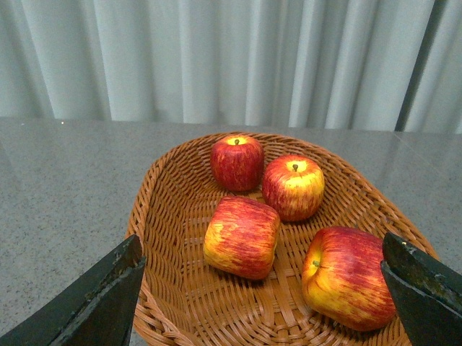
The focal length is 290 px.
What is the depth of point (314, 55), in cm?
58.5
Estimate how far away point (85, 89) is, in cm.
66.9
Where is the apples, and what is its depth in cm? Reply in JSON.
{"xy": [293, 187], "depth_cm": 29.8}
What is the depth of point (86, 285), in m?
0.073
